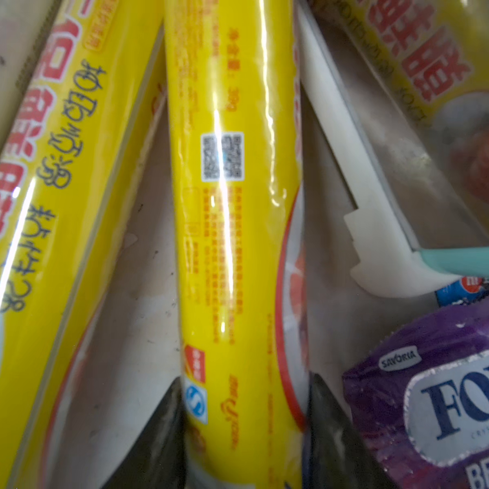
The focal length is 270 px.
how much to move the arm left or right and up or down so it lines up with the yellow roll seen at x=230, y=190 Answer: Left 0.4 centimetres, up 6.6 centimetres
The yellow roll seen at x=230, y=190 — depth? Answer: 7.0 centimetres
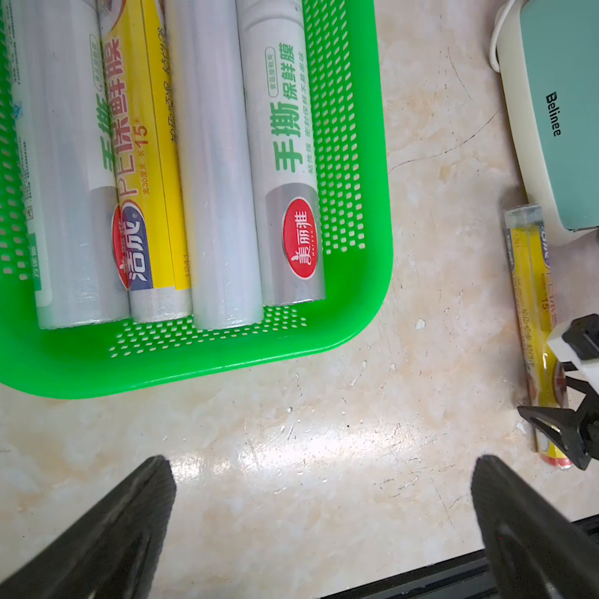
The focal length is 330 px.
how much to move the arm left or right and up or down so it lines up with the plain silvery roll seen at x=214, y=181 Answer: Left 6.9 centimetres, up 4.7 centimetres
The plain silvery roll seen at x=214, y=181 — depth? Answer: 22.1 centimetres
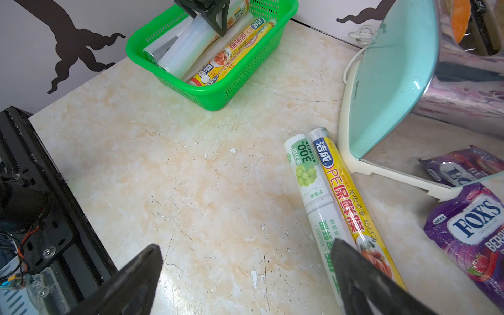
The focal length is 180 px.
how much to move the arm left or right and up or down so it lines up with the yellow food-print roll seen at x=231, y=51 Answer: Left 3.8 centimetres, up 9.9 centimetres
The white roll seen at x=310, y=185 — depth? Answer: 27.4 centimetres
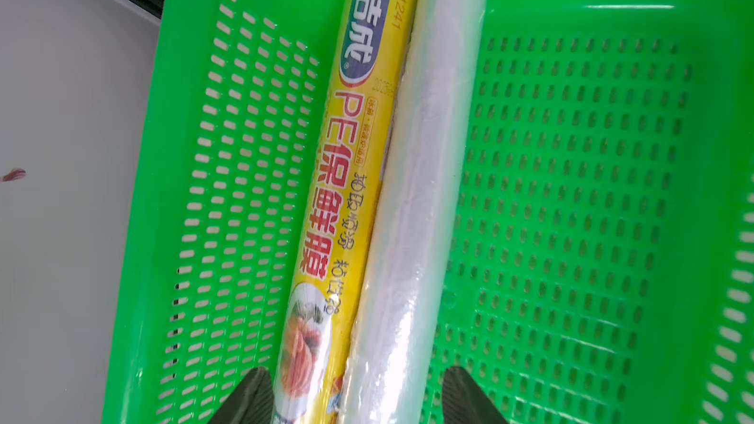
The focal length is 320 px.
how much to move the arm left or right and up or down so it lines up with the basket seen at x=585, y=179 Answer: Right 11.3 centimetres, up 2.9 centimetres
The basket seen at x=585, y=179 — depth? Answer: 15.4 centimetres
